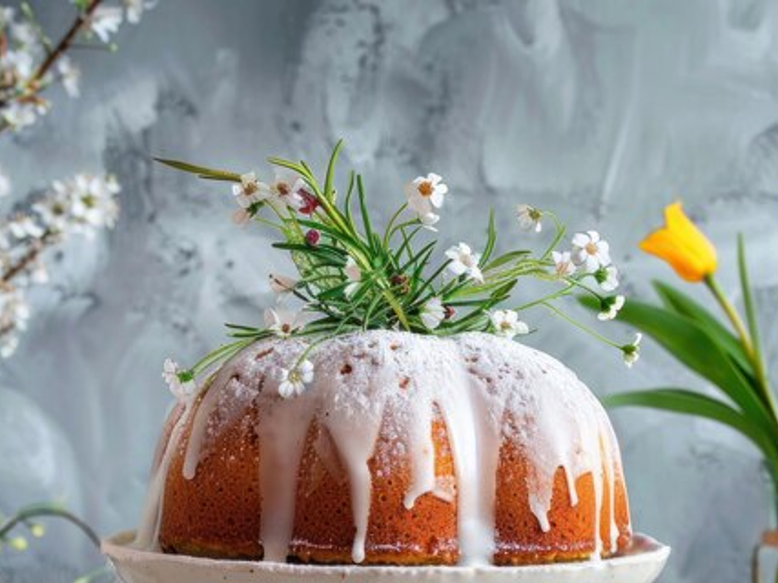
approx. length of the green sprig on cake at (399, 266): 22.0cm
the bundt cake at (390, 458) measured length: 20.8cm
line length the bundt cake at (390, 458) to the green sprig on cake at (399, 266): 15.3cm
